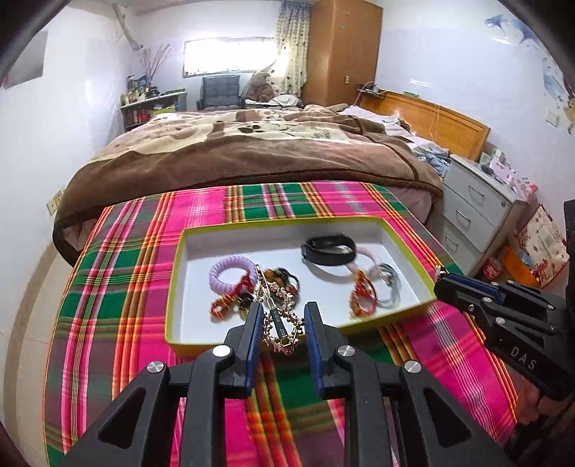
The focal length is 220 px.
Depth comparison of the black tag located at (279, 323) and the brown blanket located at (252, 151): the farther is the brown blanket.
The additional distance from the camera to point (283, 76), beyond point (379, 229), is one thousand eight hundred nineteen millimetres.
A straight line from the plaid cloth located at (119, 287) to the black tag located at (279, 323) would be two hundred twenty-one millimetres long.
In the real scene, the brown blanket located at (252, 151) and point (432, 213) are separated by nine hundred thirty-seven millimetres, point to point.
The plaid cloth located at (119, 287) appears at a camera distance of two hundred twelve millimetres.
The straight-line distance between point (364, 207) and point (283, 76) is two thousand seven hundred thirty-nine millimetres.
